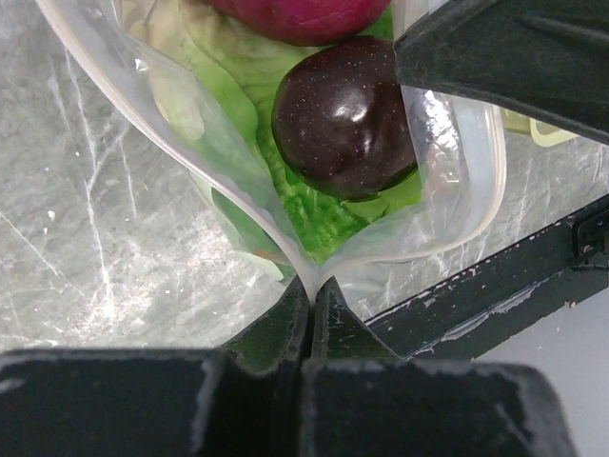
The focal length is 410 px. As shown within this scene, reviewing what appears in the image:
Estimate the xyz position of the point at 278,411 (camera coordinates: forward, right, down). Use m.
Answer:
(0.050, -0.003, 0.022)

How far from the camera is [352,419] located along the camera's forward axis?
0.03 metres

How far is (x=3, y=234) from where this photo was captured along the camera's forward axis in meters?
0.31

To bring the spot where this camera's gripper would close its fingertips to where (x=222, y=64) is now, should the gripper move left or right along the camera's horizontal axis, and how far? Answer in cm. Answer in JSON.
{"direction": "left", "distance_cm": 4.2}

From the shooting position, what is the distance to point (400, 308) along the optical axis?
0.42m

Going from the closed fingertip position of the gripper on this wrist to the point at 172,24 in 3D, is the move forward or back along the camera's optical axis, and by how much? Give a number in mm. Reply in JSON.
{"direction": "forward", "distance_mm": 34}

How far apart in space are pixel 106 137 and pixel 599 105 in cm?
30.5

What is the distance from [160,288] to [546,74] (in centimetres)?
32.2

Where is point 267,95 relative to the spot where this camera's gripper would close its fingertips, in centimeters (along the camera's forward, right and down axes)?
(4.2, -2.2, -7.9)

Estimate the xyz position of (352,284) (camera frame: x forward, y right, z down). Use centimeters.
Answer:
(40.0, 4.8, 5.4)

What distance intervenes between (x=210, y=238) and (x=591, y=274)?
460 mm

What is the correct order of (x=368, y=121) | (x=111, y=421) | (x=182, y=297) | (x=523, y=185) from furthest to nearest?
1. (x=523, y=185)
2. (x=182, y=297)
3. (x=368, y=121)
4. (x=111, y=421)

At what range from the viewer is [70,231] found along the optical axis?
321 millimetres

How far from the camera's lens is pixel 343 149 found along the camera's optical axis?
0.499 ft

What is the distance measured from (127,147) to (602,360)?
25.45 inches

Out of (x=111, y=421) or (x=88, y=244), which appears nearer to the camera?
(x=111, y=421)

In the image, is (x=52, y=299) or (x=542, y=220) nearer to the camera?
(x=52, y=299)

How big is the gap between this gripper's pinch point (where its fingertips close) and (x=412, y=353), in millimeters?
333

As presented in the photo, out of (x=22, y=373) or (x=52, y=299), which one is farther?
(x=52, y=299)

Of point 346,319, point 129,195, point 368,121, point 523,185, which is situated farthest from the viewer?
point 523,185

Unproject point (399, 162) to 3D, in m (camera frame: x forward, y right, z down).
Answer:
(0.157, 0.037, -0.026)

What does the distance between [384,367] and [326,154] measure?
0.13 metres

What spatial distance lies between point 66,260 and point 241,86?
223 mm

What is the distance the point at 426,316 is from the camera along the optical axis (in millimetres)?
435

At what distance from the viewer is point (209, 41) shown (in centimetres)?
18.6

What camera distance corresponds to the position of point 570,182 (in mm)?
439

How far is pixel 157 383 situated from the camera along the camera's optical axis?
3.4 cm
